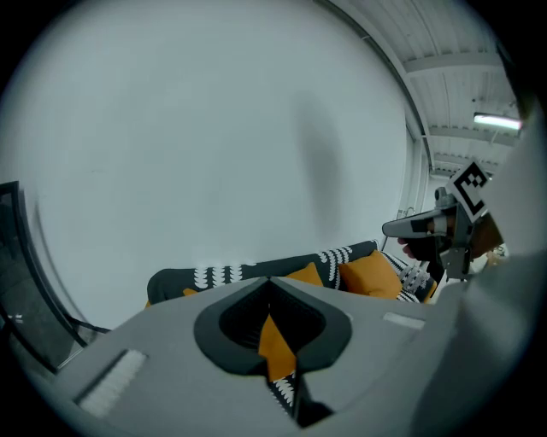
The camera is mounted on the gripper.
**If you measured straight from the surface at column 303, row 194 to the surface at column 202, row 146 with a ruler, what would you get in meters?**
0.434 meters

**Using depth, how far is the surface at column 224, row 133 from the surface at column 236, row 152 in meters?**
0.076 meters

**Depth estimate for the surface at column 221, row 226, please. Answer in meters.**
0.448 meters

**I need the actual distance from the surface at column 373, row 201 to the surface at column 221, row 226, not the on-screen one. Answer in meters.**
1.061 meters

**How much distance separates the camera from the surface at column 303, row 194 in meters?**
0.552 meters

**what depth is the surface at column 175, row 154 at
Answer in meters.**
0.328 meters

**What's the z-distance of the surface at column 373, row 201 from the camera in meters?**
0.840 meters

